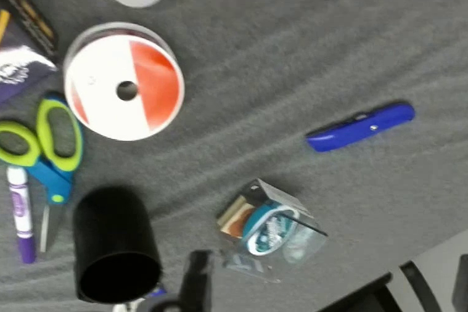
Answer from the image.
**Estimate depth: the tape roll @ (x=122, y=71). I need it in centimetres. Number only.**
38.7

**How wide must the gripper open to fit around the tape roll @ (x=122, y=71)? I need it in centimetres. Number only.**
10.0

